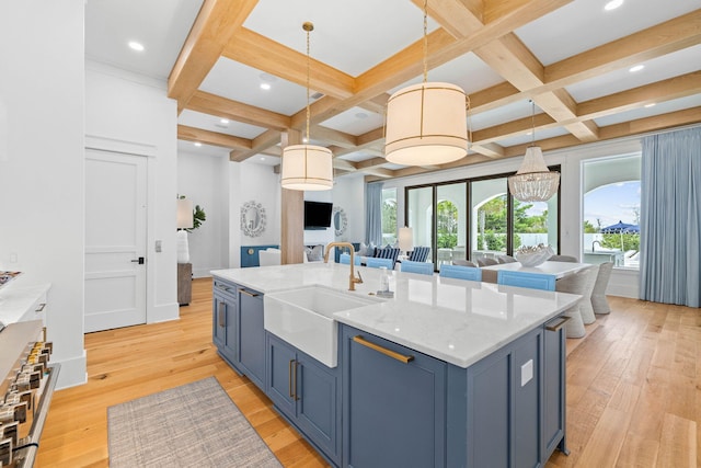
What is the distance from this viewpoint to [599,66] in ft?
10.2

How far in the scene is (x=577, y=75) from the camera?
3.28 m

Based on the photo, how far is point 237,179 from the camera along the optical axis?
8008mm

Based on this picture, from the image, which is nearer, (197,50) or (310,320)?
(310,320)

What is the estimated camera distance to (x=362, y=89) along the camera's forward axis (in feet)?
12.1

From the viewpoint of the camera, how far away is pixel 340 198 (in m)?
10.6

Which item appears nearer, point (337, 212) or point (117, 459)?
point (117, 459)

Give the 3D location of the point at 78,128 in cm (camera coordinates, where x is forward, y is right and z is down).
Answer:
(240, -213, -82)

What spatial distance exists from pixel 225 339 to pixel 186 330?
131cm

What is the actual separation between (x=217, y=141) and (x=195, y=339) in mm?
4213

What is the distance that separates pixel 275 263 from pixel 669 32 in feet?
21.1

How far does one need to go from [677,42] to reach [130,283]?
6.25 m

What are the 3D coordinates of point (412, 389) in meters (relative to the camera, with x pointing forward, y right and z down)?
(1.17, 0.24, 0.60)

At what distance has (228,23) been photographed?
8.13 feet

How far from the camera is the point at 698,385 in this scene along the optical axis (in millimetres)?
2502

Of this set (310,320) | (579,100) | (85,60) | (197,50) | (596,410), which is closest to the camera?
(310,320)

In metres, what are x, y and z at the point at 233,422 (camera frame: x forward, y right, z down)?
(2.02, -0.77, 1.24)

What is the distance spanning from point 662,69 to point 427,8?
11.2 feet

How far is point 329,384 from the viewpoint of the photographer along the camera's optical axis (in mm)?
1575

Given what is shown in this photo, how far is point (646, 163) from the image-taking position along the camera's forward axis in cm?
538

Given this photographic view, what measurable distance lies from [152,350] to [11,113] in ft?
7.62

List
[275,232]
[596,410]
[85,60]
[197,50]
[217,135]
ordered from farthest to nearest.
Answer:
1. [275,232]
2. [217,135]
3. [85,60]
4. [197,50]
5. [596,410]

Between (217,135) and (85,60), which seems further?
(217,135)
